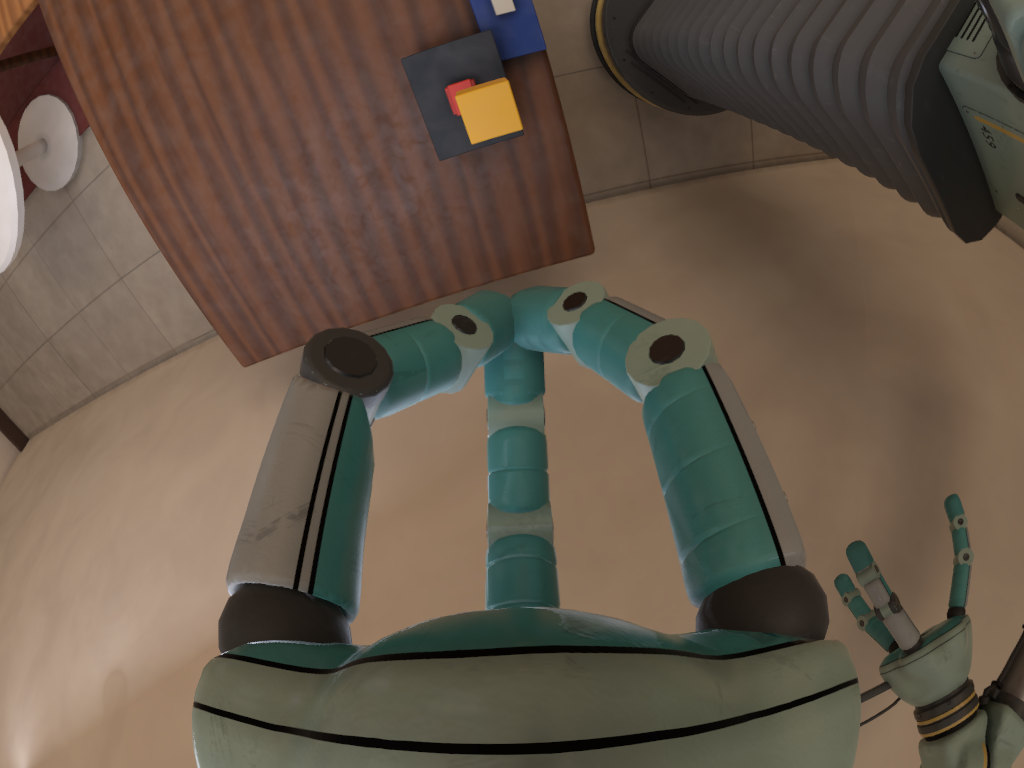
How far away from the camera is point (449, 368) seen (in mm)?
100

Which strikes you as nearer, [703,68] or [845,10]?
[845,10]

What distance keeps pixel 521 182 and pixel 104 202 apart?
1827 mm

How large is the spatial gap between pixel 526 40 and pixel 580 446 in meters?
0.69

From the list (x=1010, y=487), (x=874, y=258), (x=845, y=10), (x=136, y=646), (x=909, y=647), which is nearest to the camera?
(x=909, y=647)

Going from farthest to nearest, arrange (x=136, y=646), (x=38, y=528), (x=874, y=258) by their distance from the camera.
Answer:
(x=38, y=528) → (x=874, y=258) → (x=136, y=646)

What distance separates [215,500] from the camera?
0.98m

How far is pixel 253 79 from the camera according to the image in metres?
0.55

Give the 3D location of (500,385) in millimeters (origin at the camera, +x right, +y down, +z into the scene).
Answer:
(-3, 0, 130)

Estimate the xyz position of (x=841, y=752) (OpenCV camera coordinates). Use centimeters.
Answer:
(3.6, 4.0, 2.8)

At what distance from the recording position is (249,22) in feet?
1.59

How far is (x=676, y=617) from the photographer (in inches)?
21.39

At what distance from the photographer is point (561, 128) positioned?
2.248ft

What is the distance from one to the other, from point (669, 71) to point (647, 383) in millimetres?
1212

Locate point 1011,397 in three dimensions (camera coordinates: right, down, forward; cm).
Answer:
(103.1, 2.8, 52.1)

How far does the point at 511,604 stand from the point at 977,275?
4.907 ft

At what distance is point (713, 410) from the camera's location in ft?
0.22

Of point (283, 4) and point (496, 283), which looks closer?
point (283, 4)

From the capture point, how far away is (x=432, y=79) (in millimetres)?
560

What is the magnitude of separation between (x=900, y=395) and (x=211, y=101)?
4.511 ft

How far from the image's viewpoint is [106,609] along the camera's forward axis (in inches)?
30.95

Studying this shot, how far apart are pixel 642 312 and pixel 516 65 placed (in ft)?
2.34

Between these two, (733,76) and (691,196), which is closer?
(733,76)
